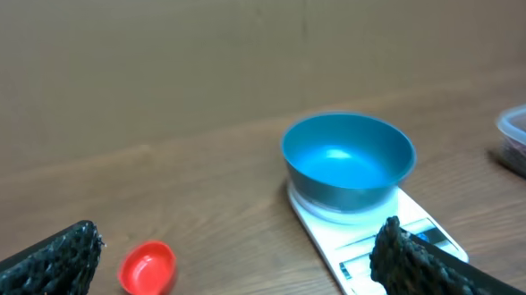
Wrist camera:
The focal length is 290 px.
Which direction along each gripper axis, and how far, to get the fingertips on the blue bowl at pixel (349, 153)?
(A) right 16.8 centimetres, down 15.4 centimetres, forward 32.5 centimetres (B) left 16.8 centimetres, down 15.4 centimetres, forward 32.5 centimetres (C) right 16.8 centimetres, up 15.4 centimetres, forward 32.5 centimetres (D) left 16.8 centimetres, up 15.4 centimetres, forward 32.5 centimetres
(A) right 16.8 centimetres, down 15.4 centimetres, forward 32.5 centimetres
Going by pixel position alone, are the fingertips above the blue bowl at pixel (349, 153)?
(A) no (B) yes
(A) no
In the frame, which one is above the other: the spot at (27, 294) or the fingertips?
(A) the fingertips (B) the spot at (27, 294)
(A) the fingertips
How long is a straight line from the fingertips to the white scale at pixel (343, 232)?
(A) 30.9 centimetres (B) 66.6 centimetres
(A) 30.9 centimetres
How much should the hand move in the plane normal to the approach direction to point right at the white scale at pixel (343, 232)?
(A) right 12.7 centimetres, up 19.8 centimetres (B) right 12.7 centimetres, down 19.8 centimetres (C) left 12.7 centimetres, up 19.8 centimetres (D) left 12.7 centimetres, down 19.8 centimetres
(B) right 12.7 centimetres, down 19.8 centimetres
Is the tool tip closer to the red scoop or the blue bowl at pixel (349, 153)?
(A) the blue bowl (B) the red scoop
(B) the red scoop
